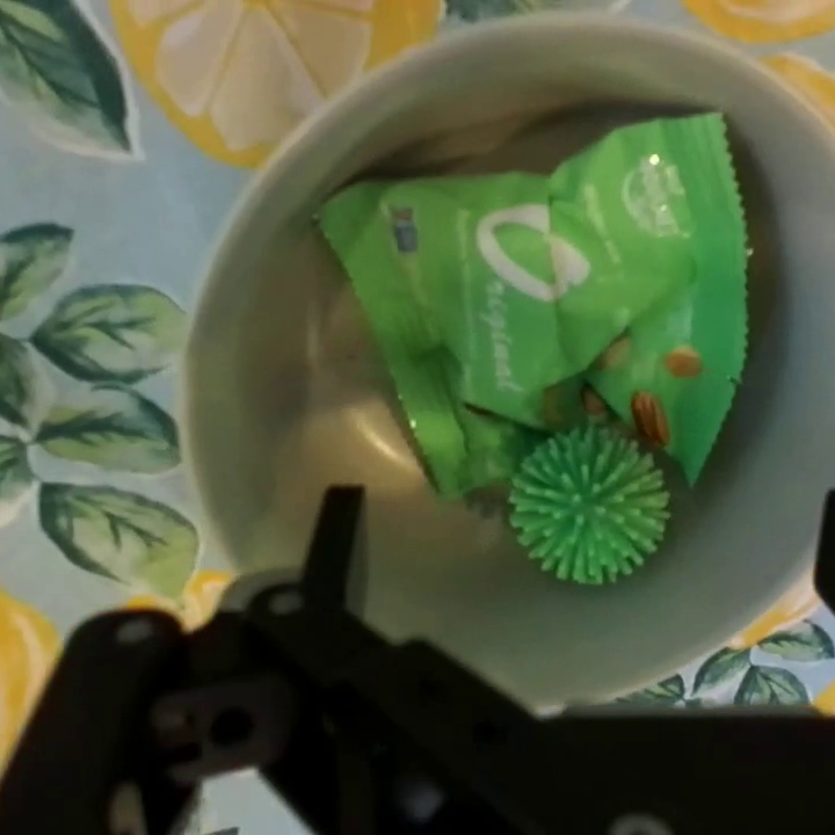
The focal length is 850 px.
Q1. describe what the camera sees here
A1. A pale round bowl holding shiny green snack packaging with nuts pictured on it and a spiky green ball sits on a lemon-and-leaf patterned surface, with dark gripper parts in the foreground.

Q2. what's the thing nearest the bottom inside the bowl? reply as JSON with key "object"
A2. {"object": "spiky green ball"}

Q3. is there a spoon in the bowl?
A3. No, there's no spoon visible in the bowl.

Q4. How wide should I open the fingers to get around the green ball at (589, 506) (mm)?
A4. 38 millimetres

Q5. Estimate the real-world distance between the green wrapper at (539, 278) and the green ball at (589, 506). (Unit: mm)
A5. 54 millimetres

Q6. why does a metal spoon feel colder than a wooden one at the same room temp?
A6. Metal conducts heat away from your hand faster than wood does.

